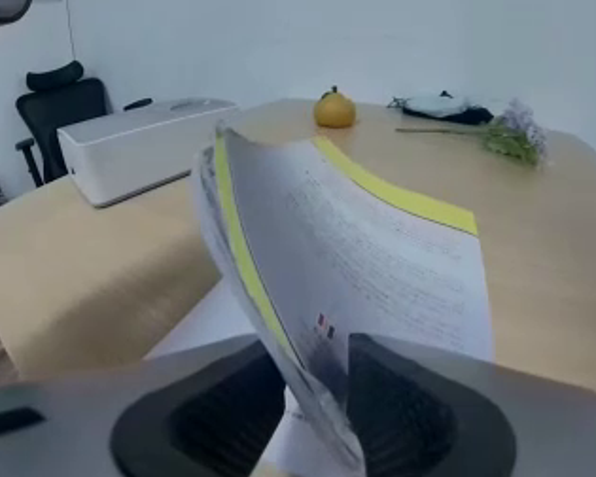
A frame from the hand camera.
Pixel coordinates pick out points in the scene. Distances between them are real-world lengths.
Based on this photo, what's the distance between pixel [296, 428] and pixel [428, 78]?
About 937 millimeters.
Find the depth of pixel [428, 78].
About 743 millimeters.
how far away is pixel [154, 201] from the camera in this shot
About 343 millimeters.
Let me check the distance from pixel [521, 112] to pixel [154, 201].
About 636 millimeters.
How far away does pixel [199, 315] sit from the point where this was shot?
About 198 millimeters.
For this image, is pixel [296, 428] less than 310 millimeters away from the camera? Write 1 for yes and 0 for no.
1
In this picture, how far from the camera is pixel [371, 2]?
About 684 millimeters.
